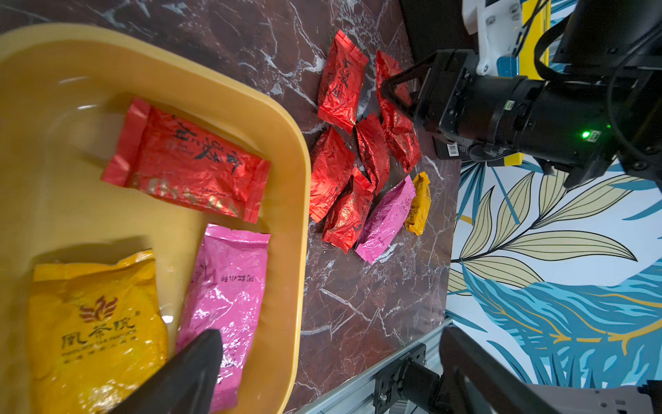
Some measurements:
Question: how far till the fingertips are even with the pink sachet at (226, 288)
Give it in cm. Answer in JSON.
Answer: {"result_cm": 7.0}

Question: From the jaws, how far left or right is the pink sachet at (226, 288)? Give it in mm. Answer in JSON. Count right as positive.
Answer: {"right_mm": -79}

